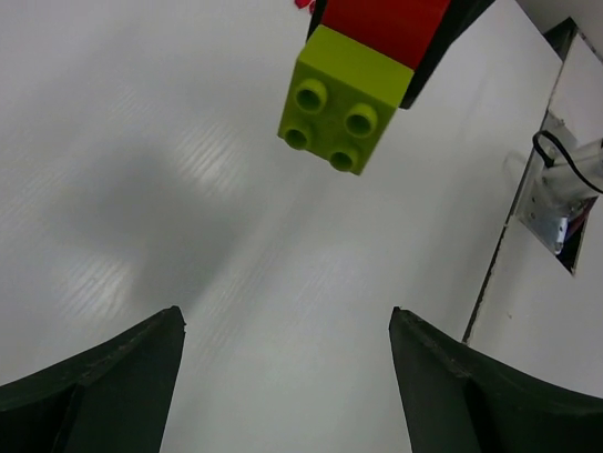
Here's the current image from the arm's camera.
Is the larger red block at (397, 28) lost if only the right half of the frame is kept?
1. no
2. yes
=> 1
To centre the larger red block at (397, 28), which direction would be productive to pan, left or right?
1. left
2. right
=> 2
